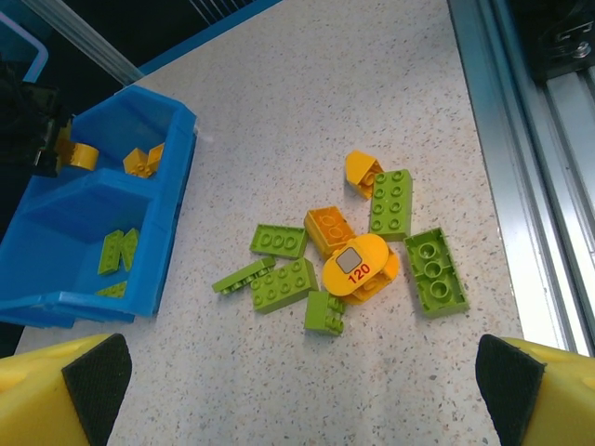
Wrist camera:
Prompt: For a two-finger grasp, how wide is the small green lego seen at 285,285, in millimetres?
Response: 36 mm

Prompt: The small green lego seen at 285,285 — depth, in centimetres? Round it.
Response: 34 cm

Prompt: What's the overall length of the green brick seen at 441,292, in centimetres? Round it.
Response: 7 cm

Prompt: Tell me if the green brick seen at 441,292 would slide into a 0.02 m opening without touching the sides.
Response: nope

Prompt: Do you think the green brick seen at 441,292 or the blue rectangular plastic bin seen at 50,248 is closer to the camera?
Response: the green brick

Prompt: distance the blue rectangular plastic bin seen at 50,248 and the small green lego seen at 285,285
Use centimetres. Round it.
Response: 41 cm

